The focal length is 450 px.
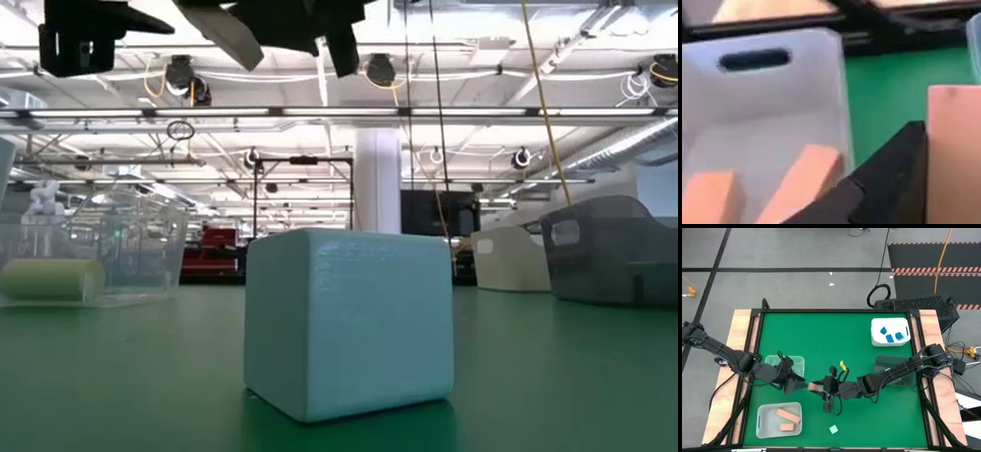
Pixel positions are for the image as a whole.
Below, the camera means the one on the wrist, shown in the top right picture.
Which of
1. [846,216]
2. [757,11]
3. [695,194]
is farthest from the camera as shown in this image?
[757,11]

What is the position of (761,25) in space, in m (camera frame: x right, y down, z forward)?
(-0.072, -0.094, 0.505)

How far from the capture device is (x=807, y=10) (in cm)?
55.3

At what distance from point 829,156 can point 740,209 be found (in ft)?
0.225

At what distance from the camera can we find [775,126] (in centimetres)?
39.5

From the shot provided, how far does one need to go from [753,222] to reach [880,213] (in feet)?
0.938

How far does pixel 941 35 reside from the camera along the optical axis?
0.450 meters

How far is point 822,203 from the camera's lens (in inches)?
2.69

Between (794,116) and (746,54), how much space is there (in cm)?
6.8

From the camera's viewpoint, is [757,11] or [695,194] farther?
[757,11]

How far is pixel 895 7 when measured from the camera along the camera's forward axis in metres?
0.503

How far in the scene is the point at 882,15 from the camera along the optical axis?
17.27 inches

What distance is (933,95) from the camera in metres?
0.100

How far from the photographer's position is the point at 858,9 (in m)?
0.430

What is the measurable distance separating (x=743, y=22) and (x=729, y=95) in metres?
0.153

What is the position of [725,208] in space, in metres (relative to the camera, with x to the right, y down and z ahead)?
(-0.065, 0.061, 0.321)

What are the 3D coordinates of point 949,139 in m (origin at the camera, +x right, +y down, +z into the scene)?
(0.026, 0.006, 0.096)

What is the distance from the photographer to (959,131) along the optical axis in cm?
9.5

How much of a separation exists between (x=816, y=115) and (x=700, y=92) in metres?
0.091

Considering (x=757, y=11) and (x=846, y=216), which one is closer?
(x=846, y=216)

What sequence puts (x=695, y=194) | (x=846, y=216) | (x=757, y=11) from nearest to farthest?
(x=846, y=216)
(x=695, y=194)
(x=757, y=11)

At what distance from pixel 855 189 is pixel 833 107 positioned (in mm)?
323
